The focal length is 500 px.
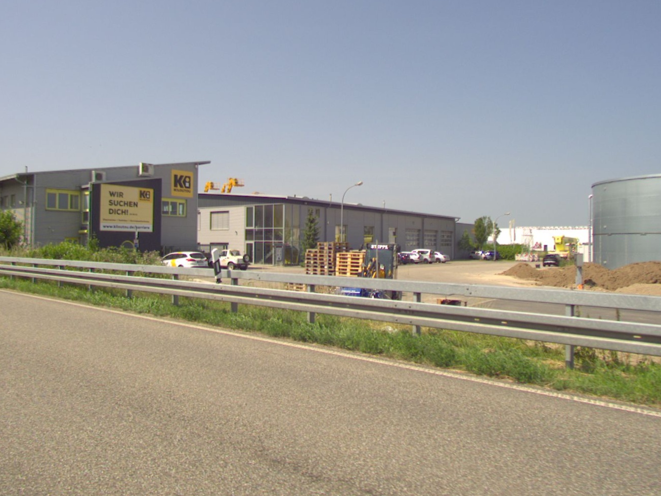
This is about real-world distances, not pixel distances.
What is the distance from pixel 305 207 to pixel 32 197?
84.9 ft

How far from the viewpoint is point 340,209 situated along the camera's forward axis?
5623cm

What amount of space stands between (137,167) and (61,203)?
5978mm

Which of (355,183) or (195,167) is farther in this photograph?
(355,183)

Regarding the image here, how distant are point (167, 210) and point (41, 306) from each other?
28.3 meters

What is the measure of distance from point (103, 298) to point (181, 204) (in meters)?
30.7

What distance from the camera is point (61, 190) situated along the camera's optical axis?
32393mm

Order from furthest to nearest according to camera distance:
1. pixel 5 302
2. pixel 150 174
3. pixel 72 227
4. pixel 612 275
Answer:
pixel 150 174
pixel 72 227
pixel 612 275
pixel 5 302

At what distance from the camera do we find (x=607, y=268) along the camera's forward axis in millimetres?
29608

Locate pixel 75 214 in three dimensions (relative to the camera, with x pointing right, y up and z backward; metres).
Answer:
(-16.99, 2.17, -32.85)

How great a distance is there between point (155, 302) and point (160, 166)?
29106mm

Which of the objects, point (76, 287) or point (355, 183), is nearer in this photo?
point (76, 287)

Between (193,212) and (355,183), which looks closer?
(193,212)

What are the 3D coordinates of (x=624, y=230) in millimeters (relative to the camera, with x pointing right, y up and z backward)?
(19380, 1149, -34166)

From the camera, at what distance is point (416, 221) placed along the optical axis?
72.1 metres

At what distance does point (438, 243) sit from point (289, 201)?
35790 millimetres

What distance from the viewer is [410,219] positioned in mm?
70475

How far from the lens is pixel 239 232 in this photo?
2039 inches

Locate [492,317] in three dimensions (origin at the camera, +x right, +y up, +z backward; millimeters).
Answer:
(4151, -1733, -13267)

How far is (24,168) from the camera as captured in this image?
31295 mm

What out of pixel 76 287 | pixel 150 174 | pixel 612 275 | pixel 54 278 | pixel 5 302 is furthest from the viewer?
pixel 150 174

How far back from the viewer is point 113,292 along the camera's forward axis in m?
13.9

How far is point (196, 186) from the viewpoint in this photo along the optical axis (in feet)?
132
